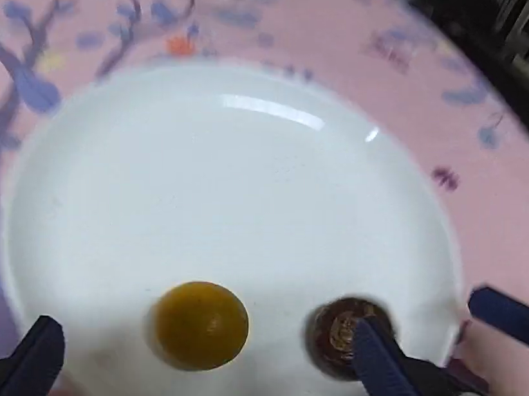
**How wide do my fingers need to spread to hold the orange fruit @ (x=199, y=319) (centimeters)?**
4.0 centimeters

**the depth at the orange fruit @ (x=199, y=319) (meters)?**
0.156 meters

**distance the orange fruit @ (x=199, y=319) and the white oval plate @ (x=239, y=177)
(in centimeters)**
11.5 centimeters

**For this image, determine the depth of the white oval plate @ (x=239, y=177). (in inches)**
9.7 inches

